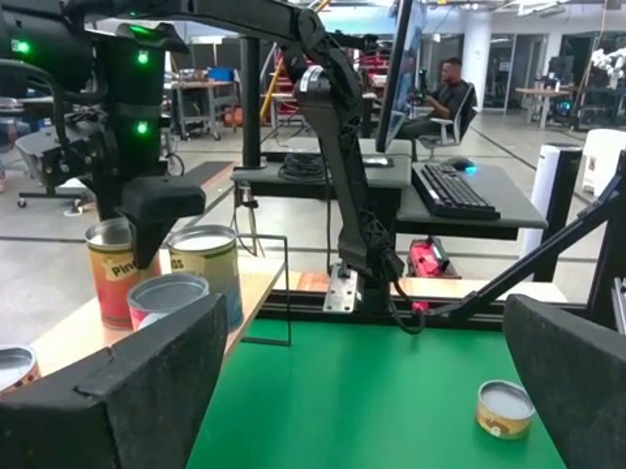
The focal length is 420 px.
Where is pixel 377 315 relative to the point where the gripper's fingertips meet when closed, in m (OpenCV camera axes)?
(0.093, 0.115, 0.585)

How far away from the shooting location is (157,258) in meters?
0.43

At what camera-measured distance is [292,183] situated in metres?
1.03

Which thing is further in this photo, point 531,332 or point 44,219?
point 44,219

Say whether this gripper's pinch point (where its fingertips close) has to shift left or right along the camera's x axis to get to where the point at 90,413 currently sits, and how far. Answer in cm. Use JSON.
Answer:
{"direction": "left", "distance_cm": 4.4}

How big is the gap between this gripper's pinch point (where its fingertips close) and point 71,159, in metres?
0.34

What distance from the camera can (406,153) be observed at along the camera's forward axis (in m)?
1.29

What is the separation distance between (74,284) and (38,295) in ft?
0.61

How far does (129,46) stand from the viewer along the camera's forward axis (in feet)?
1.16

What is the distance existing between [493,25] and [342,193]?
4962mm

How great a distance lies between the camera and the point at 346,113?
52.9 cm

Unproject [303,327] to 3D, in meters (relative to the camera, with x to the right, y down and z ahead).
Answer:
(-0.015, 0.151, 0.684)

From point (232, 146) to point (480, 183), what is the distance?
451.6 cm

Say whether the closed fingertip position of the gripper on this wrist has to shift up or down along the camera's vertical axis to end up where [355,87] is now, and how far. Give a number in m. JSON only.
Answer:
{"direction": "up", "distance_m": 0.199}

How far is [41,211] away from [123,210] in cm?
394.0

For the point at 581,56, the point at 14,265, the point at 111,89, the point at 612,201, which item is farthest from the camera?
the point at 581,56

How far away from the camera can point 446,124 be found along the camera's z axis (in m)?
4.19

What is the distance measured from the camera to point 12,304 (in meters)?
2.34

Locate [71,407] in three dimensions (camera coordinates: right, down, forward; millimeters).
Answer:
(-31, 22, 55)

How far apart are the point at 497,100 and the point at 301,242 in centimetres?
335.9

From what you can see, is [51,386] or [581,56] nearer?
[51,386]

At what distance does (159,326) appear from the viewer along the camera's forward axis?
8.5 cm

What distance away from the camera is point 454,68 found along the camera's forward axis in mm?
4139

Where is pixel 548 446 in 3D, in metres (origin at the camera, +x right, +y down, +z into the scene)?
(0.266, 0.240, 0.461)

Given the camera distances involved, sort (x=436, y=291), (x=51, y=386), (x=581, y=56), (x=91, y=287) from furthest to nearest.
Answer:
1. (x=581, y=56)
2. (x=91, y=287)
3. (x=436, y=291)
4. (x=51, y=386)

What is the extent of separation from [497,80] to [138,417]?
5.50 metres

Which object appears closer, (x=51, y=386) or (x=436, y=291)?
(x=51, y=386)
